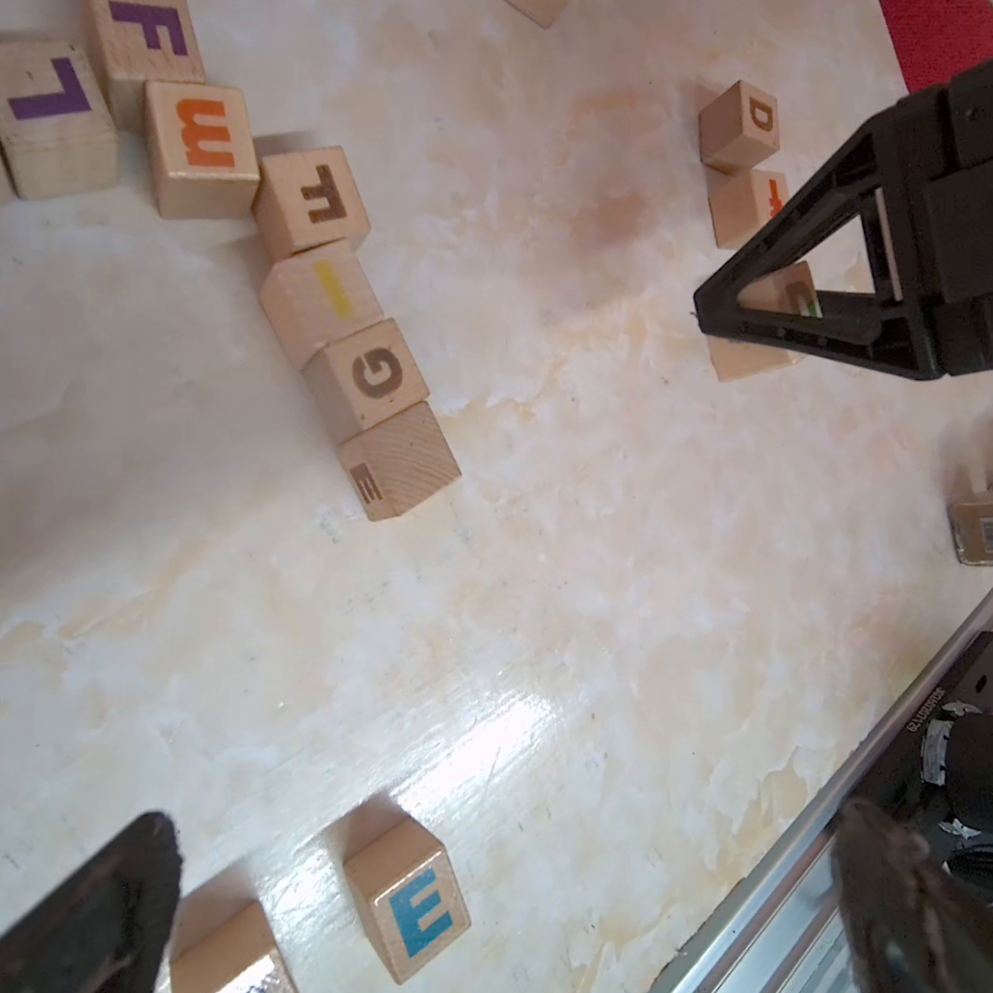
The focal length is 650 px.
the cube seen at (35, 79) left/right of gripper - left
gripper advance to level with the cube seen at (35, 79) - 15.1 cm
